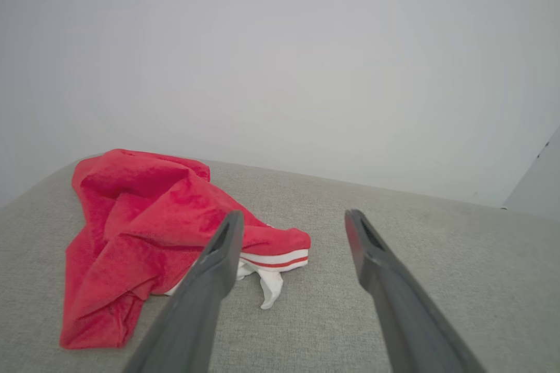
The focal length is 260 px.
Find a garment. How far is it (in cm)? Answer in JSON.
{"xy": [157, 209], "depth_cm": 19.5}
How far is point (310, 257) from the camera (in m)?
0.285
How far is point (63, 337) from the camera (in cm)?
17.3
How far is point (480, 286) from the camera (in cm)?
29.1
